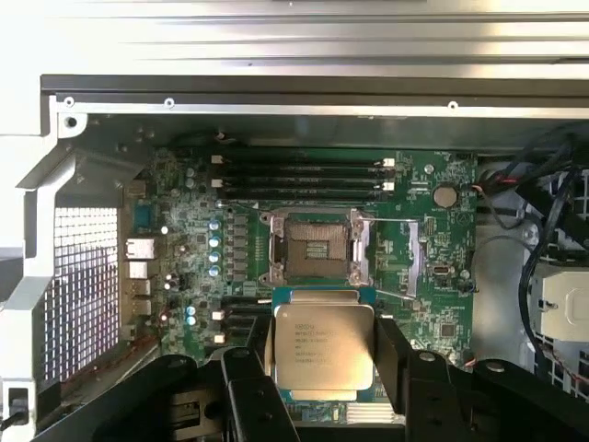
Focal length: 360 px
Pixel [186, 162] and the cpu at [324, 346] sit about 24cm from each other.
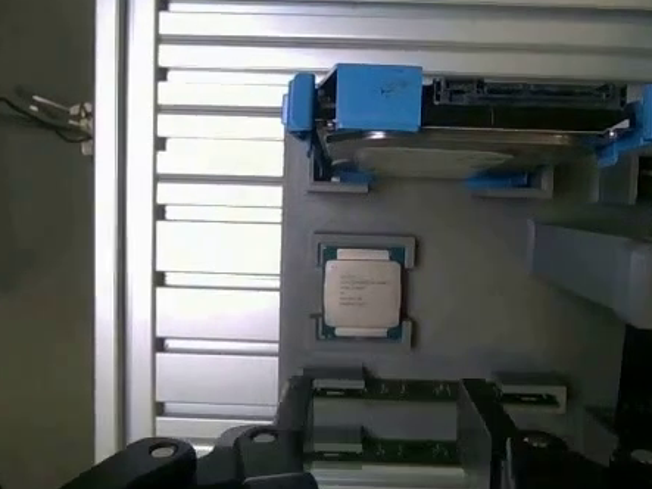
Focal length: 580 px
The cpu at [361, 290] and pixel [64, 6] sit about 108cm from each other.
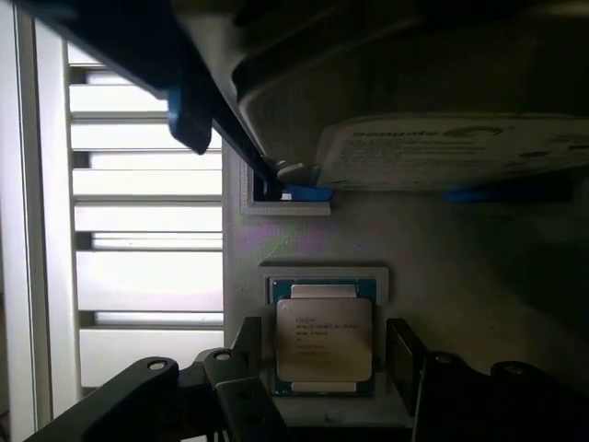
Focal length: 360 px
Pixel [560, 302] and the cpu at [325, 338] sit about 11cm from each other.
